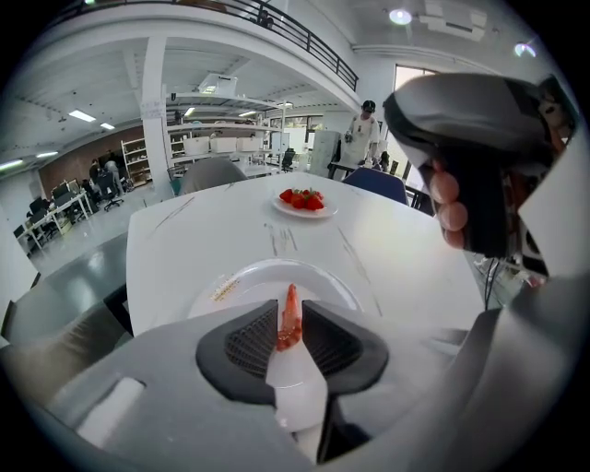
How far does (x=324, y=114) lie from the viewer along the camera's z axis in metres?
4.264

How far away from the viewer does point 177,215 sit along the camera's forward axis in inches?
9.68

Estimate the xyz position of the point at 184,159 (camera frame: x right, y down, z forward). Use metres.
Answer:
(-1.398, -0.984, 1.426)

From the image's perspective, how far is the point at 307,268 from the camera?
0.526 feet

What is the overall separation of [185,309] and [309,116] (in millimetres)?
6877

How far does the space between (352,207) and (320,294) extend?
0.275m

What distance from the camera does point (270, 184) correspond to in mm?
448

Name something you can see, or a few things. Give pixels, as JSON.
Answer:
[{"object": "shrimp", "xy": [289, 320]}]

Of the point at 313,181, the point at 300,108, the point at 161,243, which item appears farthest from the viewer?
the point at 300,108

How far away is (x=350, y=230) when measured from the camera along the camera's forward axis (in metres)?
0.255

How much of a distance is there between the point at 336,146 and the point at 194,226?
16.438 feet

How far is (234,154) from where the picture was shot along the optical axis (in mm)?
1897

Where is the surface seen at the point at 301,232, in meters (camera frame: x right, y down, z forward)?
(0.017, -0.002, 0.234)

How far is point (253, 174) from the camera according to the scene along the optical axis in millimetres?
2356

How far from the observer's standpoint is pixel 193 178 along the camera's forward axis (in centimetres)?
56.4

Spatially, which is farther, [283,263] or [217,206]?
[217,206]

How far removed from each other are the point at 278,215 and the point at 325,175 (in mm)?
5160

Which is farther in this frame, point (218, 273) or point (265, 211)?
point (265, 211)
